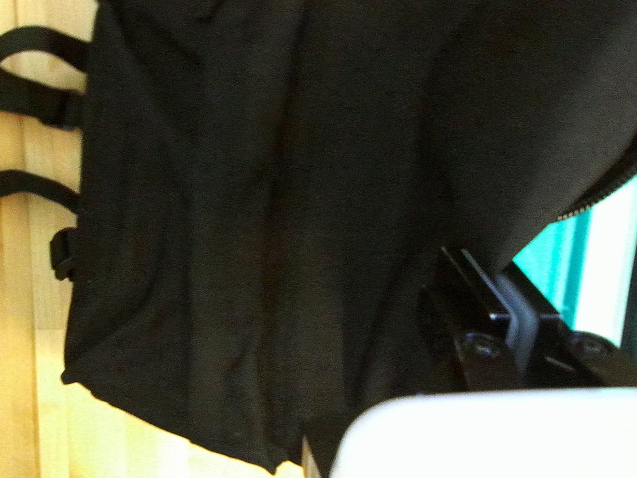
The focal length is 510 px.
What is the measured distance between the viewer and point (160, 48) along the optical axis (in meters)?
0.303

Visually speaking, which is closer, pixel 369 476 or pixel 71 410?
pixel 369 476

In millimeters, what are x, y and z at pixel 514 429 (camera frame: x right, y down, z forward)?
(29, 29, 79)

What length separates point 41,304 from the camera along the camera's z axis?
16.34 inches

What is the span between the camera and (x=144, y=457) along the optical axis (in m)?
0.402

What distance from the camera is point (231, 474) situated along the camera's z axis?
39.2cm

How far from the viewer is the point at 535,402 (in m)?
0.086

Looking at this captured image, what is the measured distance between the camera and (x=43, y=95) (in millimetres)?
386

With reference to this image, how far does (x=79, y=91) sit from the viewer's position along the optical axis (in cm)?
39.9

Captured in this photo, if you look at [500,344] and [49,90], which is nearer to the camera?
[500,344]

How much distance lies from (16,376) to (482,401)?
453 mm

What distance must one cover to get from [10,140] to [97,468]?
291mm

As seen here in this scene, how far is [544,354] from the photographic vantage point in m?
0.143

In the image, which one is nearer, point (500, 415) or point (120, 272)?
point (500, 415)

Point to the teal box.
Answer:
[570,254]

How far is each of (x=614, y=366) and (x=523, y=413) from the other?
55 millimetres

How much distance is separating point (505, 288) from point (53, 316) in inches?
15.28

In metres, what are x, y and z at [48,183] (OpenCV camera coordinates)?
(-0.225, -0.046, 0.405)
